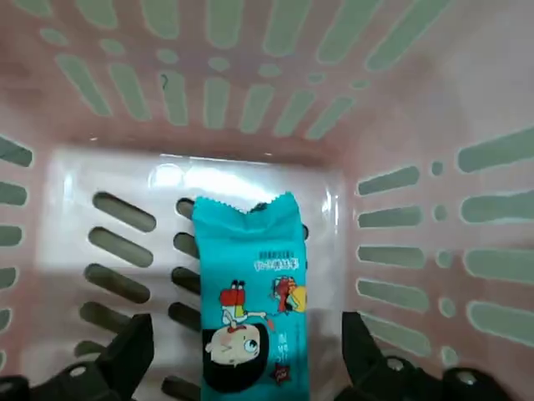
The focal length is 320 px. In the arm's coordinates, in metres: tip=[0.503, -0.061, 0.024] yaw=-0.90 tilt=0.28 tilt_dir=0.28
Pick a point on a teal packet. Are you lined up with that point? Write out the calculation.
Teal packet: pixel (253, 251)
Where the gripper would land: (250, 315)
Error right in the image: about -0.001 m
Error up in the image: about 0.031 m
Image right, in the arm's axes = (cos(yaw), sin(yaw)) = (cos(-0.90), sin(-0.90)) = (0.622, -0.783)
Image up, in the arm's axes = (-sin(yaw), cos(yaw)) = (0.783, 0.622)
Move = error right * image right + error up * image up = -0.001 * (0.622, -0.783) + 0.031 * (0.783, 0.622) = (0.024, 0.020) m
Target = tip + move = (0.503, -0.061) + (0.024, 0.020) = (0.527, -0.041) m
Distance to move = sqrt(0.024^2 + 0.020^2) = 0.031 m
Lined up (within 0.02 m)? 0.031 >= 0.02, so no
